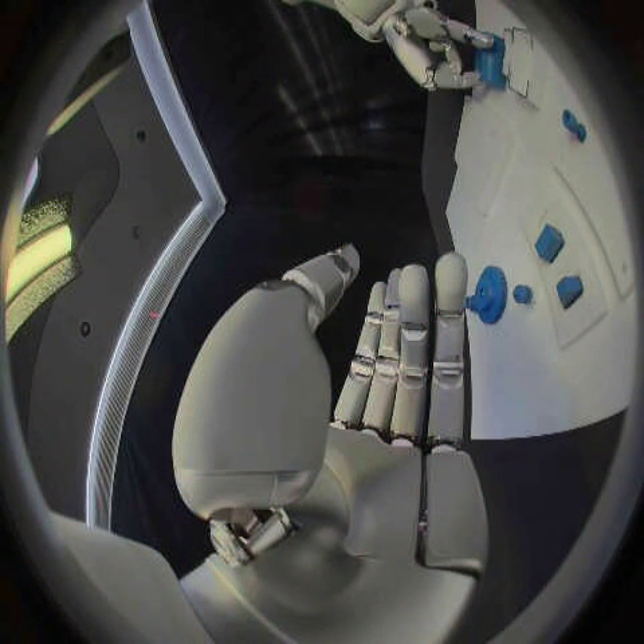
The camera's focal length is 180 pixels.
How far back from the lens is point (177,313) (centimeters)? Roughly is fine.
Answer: 113 cm
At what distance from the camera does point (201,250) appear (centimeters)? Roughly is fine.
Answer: 136 cm
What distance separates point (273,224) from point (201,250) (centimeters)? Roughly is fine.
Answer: 73 cm
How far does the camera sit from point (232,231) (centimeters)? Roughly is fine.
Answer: 133 cm
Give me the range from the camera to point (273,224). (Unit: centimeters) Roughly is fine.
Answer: 121 cm
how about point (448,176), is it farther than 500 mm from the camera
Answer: no
